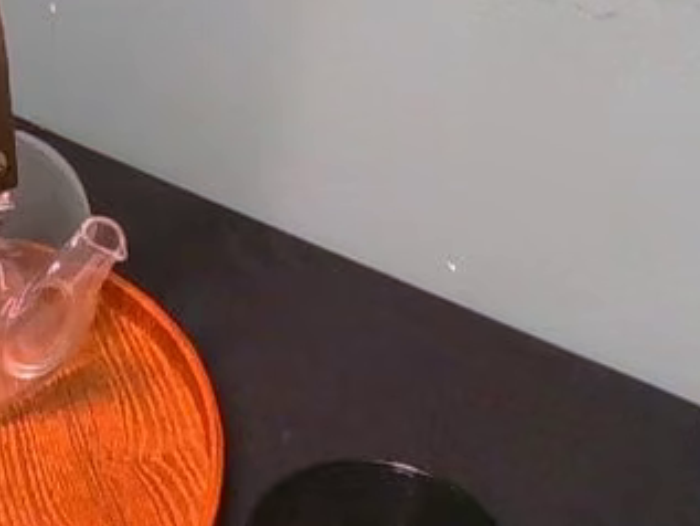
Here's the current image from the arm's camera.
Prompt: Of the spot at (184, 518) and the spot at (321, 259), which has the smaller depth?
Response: spot at (184, 518)

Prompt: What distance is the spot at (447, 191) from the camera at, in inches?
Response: 16.5

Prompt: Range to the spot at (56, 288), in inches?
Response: 11.1

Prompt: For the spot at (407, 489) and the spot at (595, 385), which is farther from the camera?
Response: spot at (595, 385)

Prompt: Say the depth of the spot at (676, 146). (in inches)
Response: 13.9

